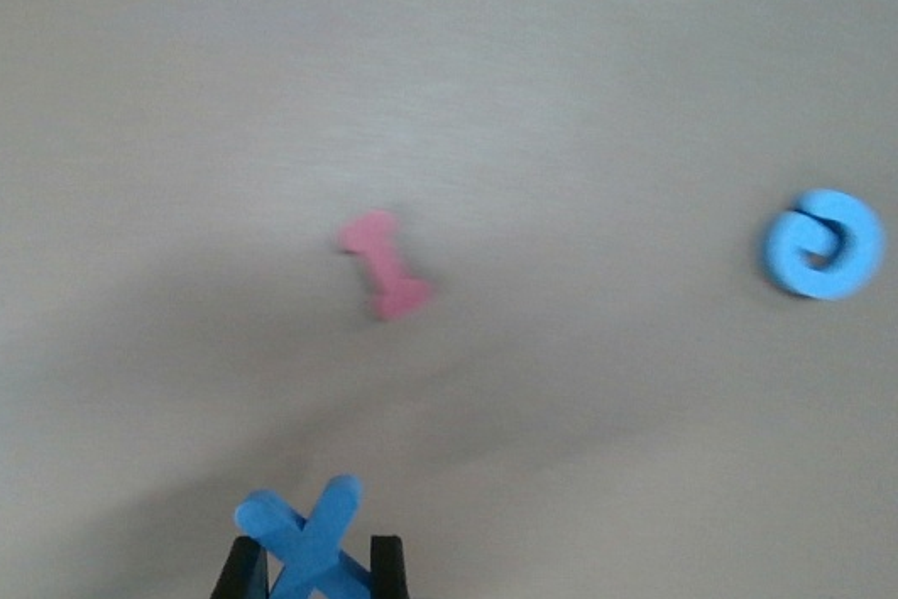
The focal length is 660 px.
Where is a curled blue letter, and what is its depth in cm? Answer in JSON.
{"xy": [826, 246], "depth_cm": 19.3}
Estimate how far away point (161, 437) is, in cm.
20.5
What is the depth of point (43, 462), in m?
0.206
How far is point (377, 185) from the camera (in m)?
0.194
